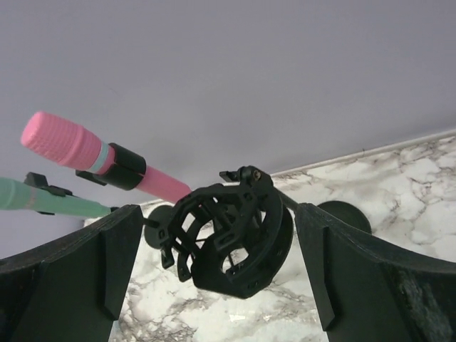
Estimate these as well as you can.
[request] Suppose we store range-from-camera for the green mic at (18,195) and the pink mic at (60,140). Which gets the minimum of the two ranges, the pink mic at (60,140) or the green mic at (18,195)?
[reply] the pink mic
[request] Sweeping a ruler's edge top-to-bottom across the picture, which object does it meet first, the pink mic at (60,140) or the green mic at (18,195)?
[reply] the pink mic
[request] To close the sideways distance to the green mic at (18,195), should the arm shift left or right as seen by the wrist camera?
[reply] left
